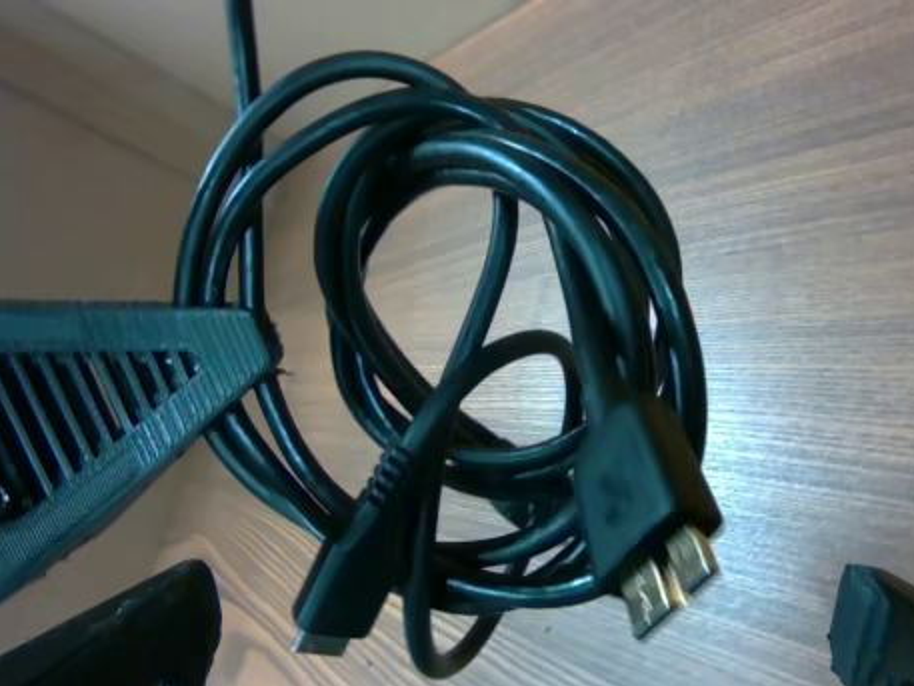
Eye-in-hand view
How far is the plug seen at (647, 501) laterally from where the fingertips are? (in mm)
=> 15 millimeters to the right, approximately.
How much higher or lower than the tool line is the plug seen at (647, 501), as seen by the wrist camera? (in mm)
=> A correction of 19 millimeters up.
